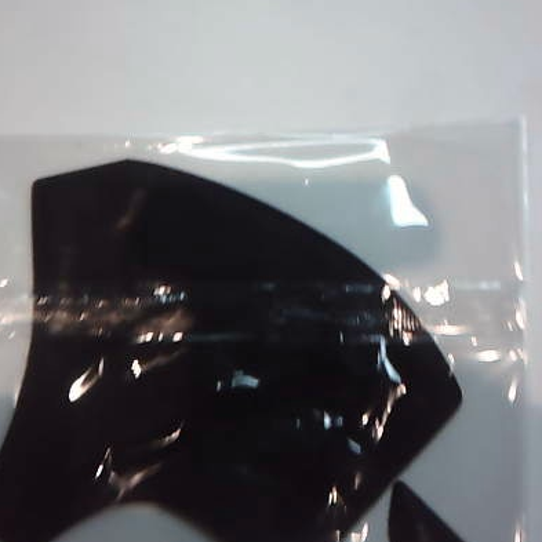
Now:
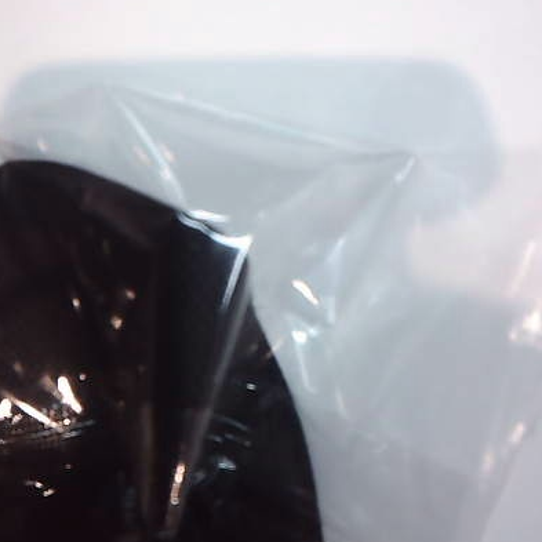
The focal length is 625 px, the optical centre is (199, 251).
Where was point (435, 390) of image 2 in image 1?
[413, 256]
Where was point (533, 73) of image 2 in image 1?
[463, 93]
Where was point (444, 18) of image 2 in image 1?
[416, 65]
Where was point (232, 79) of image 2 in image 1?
[305, 93]
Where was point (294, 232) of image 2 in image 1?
[337, 174]
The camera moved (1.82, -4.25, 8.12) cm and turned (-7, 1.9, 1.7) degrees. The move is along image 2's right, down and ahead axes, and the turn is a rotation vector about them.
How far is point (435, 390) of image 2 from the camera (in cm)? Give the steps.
Same point in image 1: (413, 256)
Lens distortion: small
With the camera's turn undone = (413, 256) rotated by (7, -1.9, -1.7) degrees = (390, 174)
Parallax in y = 174 - 390 = -216 px
Pixels from centre = 174 - 251 = -77 px
Depth = (focal length · move down - pixels from centre · move ahead) / parallax = (625 · (-4.25) - (-77) · 8.12) / (-216) = (-2656.25 - (-625.24)) / (-216) = -2031.01 / (-216) = 9.4 cm
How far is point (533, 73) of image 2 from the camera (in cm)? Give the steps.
Same point in image 1: (463, 93)
Lens distortion: small
With the camera's turn undone = (463, 93) rotated by (7, -1.9, -1.7) degrees = (443, 4)
Parallax in x = 443 - 533 = -90 px
Pixels from centre = 443 - 199 = 244 px
Depth = (focal length · move right - pixels from centre · move ahead) / parallax = (625 · 1.82 - 244 · 8.12) / (-90) = (1137.5 - 1981.28) / (-90) = -843.78 / (-90) = 9.4 cm
